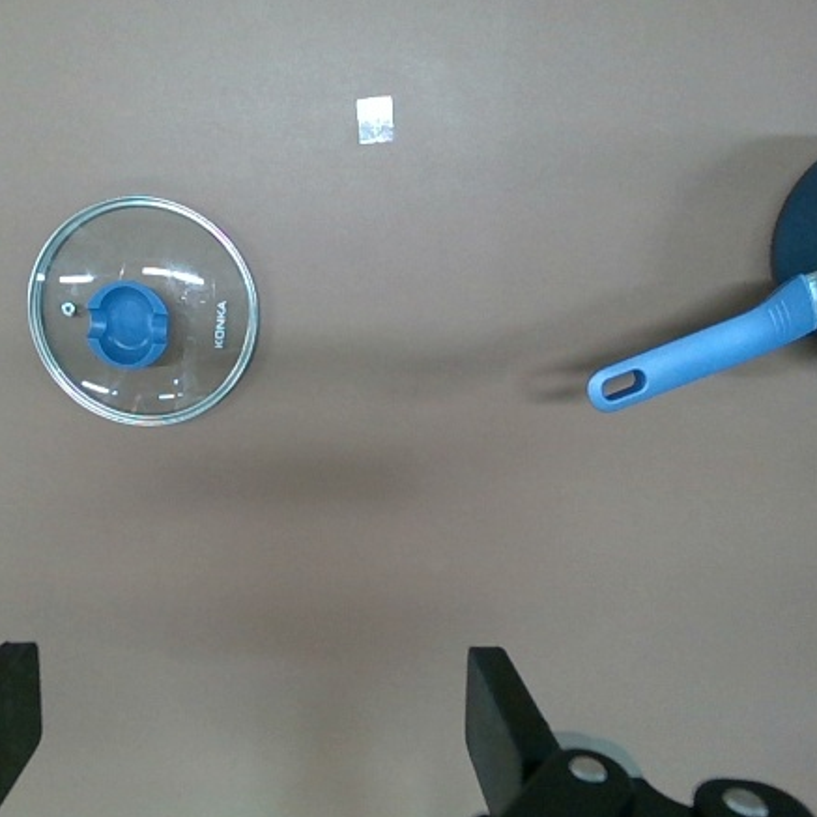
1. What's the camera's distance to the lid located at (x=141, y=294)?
Roughly 19.2 in from the viewpoint.
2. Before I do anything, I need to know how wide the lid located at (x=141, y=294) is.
Somewhere near 6.6 in.
